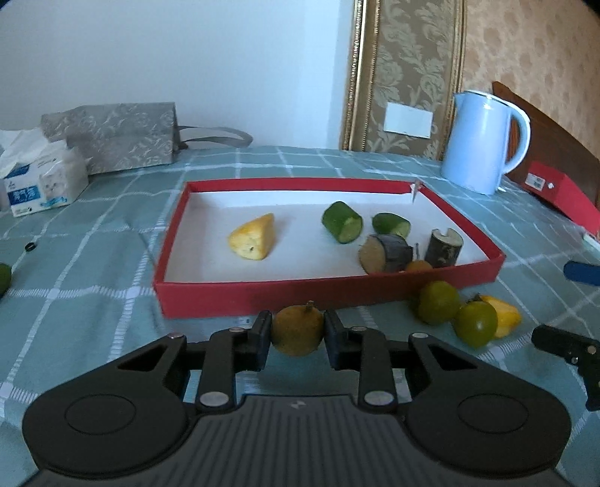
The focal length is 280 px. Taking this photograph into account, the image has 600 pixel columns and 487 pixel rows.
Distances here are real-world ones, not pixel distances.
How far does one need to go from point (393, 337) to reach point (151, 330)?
16.7 centimetres

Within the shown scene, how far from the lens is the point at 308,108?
738 millimetres

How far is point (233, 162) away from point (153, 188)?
0.17 m

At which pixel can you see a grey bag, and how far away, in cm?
[116,135], 39.5 cm

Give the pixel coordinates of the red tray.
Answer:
(263, 296)

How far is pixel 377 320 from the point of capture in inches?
7.72

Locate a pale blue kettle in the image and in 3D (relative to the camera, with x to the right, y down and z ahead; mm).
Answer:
(484, 142), at (411, -235, 485)

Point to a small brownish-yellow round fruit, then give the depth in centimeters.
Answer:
[297, 326], 12.8 centimeters

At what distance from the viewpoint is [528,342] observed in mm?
172

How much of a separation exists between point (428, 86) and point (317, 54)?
1.138 ft

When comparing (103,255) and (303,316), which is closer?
(303,316)

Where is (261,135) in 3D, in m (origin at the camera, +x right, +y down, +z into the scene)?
(-0.104, -0.327, 0.750)

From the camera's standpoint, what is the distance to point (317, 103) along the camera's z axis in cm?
73.5

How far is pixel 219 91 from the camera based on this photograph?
2.152ft

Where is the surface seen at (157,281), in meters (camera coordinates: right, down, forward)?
(-0.090, 0.020, 0.164)

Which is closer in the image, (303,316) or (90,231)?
(303,316)

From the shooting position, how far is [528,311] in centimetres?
20.7

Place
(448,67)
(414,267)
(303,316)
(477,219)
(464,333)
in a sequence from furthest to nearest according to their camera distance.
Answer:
(448,67)
(477,219)
(414,267)
(464,333)
(303,316)

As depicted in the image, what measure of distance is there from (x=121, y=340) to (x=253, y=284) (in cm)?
10.0

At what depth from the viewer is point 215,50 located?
58.8cm

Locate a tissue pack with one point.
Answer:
[41,180]

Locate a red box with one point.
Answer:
(559, 191)

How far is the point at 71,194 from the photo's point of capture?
1.026 feet
